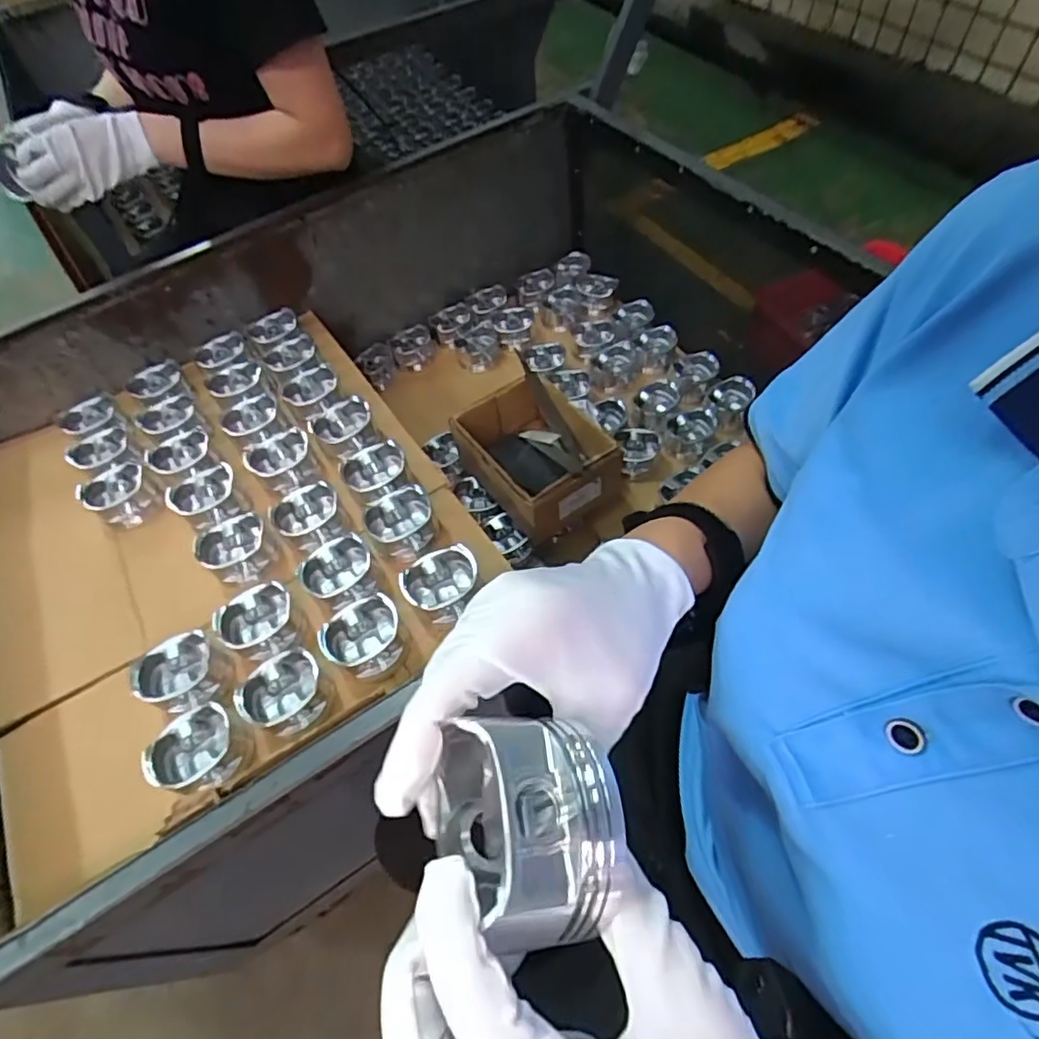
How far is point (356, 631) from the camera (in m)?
0.583
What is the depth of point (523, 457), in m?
0.797
